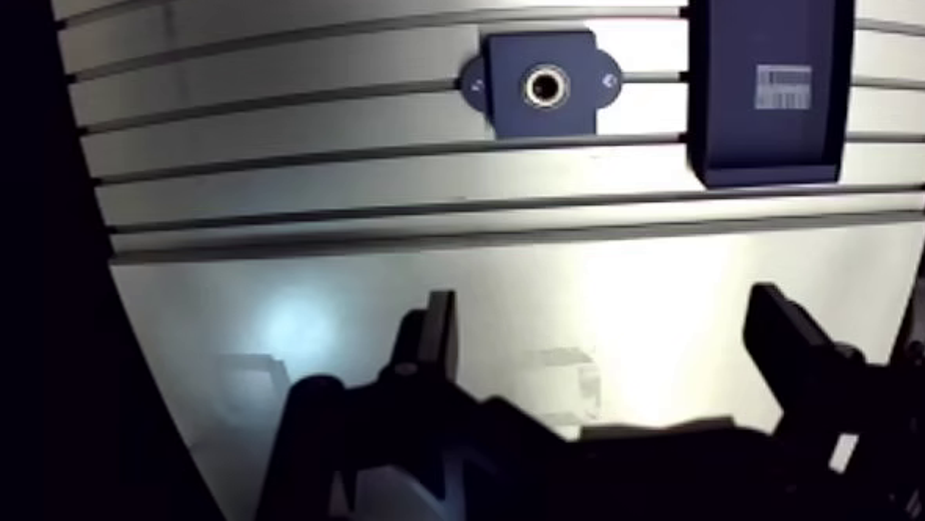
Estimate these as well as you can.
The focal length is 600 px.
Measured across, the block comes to 7.6 centimeters.
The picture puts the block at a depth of 42.3 centimeters.
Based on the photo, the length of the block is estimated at 11.7 centimeters.
